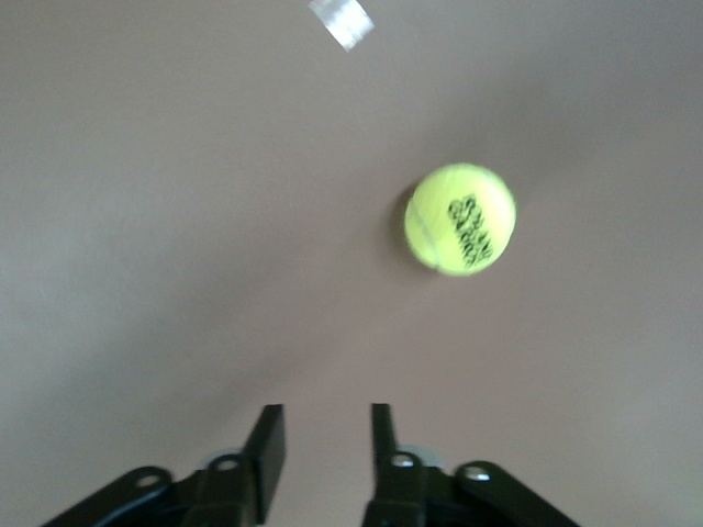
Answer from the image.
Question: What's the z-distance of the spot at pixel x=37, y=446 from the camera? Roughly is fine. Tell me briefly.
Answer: Close to 32 cm.

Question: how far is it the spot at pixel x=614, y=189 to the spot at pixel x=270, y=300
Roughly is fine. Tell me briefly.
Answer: approx 27 cm

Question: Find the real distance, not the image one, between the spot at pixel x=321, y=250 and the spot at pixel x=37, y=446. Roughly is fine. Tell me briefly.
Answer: Just about 26 cm.

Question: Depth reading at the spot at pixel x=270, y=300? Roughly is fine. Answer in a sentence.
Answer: I'd say 31 cm.

